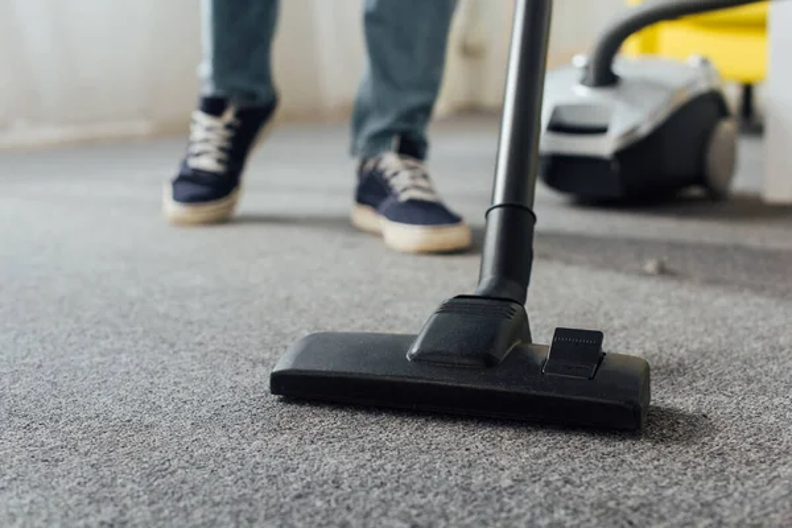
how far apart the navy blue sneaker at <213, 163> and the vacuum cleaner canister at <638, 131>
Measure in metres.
0.6
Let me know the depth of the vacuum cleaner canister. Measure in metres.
2.0
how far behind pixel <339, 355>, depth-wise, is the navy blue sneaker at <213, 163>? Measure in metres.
0.8
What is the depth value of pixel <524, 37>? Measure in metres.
1.4
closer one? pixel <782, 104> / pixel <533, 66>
pixel <533, 66>
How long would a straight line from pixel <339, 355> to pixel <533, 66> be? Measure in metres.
0.3
